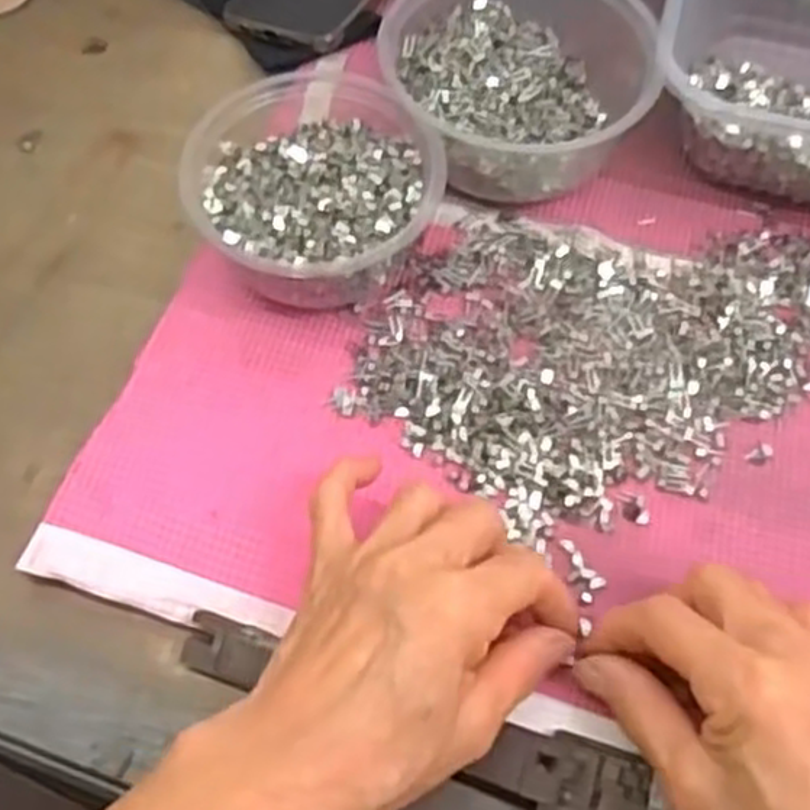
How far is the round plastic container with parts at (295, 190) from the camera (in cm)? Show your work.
Opposite edges: (177, 182), (446, 182)
Real span ≈ 12.7 cm
Span in pixels = 446 − 177 = 269 px
Focal length ≈ 1000 px
Distance from the camera = focal length × real span ÷ span in pixels = 1000 × 12.7 ÷ 269 = 47.2 cm
